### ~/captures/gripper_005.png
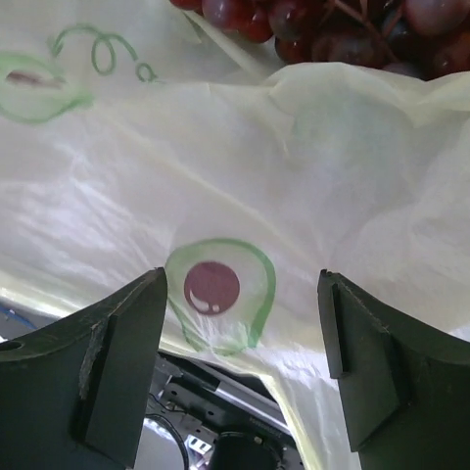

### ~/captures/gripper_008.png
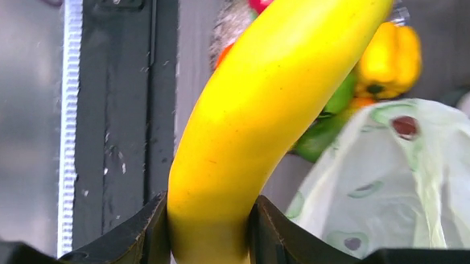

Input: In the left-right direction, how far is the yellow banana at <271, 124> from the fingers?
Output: Roughly 18 mm right.
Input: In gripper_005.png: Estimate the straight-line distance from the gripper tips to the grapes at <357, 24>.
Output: The grapes at <357, 24> is 111 mm away.
